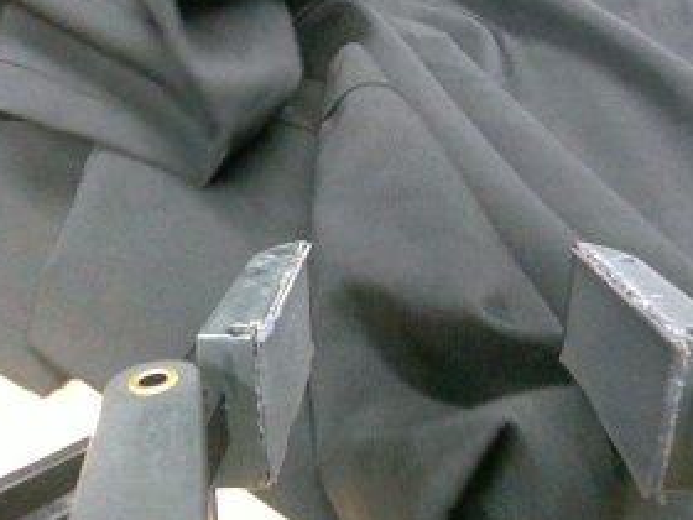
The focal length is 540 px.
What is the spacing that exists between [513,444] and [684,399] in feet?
0.165

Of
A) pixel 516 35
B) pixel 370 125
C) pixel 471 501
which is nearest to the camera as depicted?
pixel 471 501

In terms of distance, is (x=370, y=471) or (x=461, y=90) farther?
(x=461, y=90)

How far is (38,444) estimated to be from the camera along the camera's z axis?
15.4 centimetres

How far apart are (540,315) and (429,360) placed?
0.110ft

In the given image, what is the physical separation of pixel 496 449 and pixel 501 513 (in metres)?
0.013

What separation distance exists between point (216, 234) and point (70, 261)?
4.6cm

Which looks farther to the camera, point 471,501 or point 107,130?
point 107,130

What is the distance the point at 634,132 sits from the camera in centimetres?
21.8

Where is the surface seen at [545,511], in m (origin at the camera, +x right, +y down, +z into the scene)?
(0.040, 0.051, 0.106)

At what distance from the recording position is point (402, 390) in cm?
15.1

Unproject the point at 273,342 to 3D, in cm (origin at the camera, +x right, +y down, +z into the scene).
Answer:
(-1.0, 1.2, 7.9)

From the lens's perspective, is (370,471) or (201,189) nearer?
(370,471)

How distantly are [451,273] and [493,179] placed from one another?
0.039 meters

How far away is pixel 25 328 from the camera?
0.569ft

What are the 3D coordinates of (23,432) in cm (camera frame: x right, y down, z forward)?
(-8.9, 4.8, 15.7)

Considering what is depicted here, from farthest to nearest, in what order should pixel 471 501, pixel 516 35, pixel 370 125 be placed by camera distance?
pixel 516 35 → pixel 370 125 → pixel 471 501

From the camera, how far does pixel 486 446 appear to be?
11.3 cm

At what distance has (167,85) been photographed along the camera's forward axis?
0.192 meters

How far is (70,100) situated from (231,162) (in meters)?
0.059

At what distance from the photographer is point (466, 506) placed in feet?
0.375

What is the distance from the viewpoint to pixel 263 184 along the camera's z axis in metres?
0.200

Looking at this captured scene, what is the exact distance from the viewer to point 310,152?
205mm
